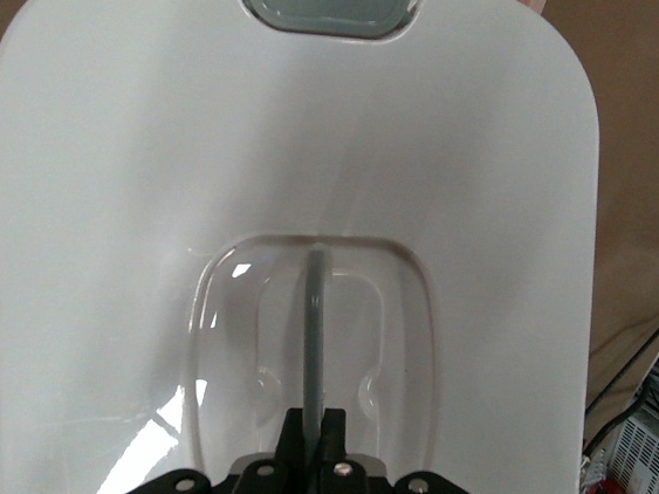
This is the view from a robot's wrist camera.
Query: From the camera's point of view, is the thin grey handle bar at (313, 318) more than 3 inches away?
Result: yes
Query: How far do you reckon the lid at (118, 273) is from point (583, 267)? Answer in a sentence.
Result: The estimated distance from point (583, 267) to the lid at (118, 273) is 7.9 inches.
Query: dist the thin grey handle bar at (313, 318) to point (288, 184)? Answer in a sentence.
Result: distance from the thin grey handle bar at (313, 318) to point (288, 184) is roughly 2.3 inches
